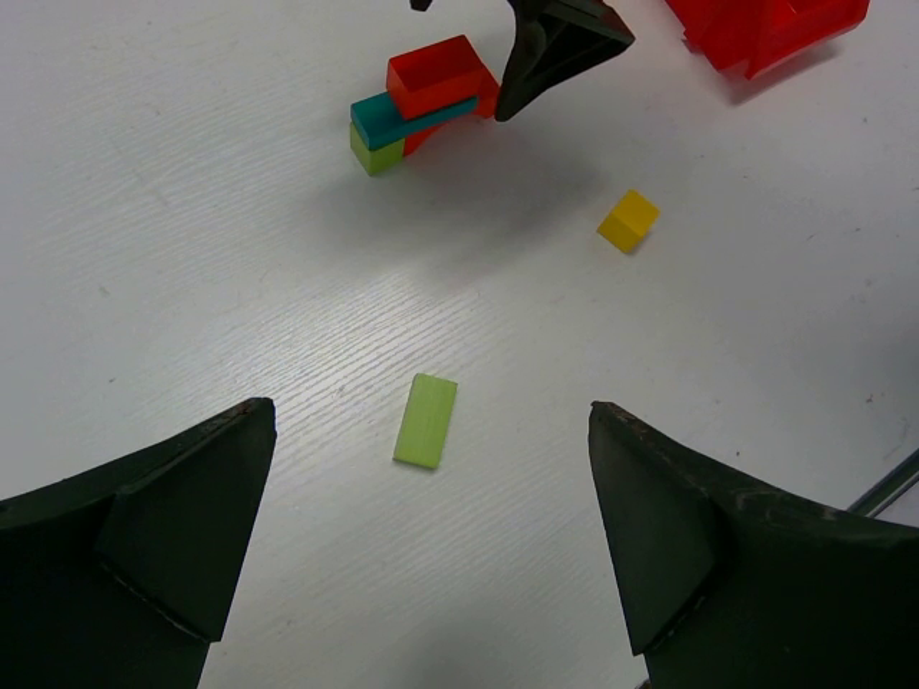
If this photo were flipped vertically, top to bottom, would the yellow cube seen at [633, 216] be on the right or left side of the red block seen at [432, 78]?
Right.
Shove the teal block seen at [378, 121] away from the yellow cube seen at [633, 216]: does it go left or right in this picture?
Left.
